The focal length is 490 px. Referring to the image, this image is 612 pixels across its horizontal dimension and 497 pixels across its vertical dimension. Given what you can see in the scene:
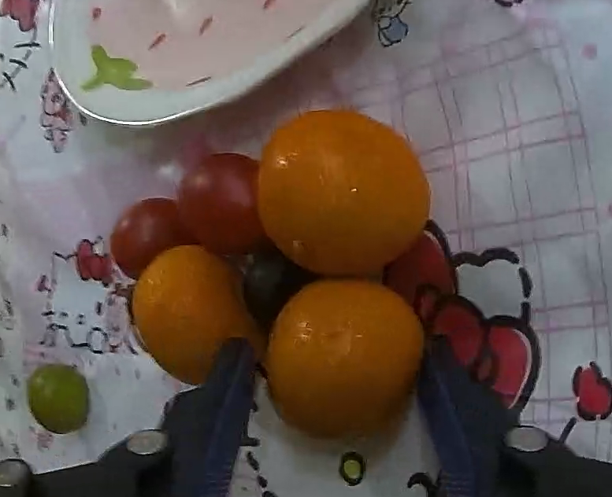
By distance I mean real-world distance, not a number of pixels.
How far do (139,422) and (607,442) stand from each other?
16.4 cm

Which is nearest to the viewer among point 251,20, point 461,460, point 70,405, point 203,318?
point 461,460

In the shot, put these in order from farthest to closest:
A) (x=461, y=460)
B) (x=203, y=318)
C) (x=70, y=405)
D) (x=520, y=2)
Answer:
(x=70, y=405) > (x=203, y=318) > (x=520, y=2) > (x=461, y=460)

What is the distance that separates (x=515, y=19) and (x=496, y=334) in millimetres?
80

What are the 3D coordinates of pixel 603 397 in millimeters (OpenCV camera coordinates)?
(68, 36, 94)

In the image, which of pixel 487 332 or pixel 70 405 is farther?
pixel 70 405

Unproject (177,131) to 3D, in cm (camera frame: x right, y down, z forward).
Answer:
(-5.0, -4.4, 17.9)

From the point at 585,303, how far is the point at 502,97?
55mm

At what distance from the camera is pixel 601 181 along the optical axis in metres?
0.10

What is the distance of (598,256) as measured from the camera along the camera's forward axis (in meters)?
0.10

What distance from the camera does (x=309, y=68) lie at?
0.482ft

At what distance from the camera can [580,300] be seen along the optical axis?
0.10 meters

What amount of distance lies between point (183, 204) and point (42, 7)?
204 mm

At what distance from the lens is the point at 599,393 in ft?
0.31

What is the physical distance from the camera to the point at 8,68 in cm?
23.5

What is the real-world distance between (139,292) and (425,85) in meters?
0.10

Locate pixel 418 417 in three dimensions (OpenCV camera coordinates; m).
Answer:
(0.028, 0.044, 0.118)

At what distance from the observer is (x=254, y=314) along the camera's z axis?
0.463 ft

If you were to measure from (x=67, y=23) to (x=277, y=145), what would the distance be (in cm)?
15.7

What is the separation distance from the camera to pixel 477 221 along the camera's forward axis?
0.380 ft

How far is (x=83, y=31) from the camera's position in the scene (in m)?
0.20

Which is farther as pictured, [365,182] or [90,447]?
[90,447]

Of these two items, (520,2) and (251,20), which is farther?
(251,20)
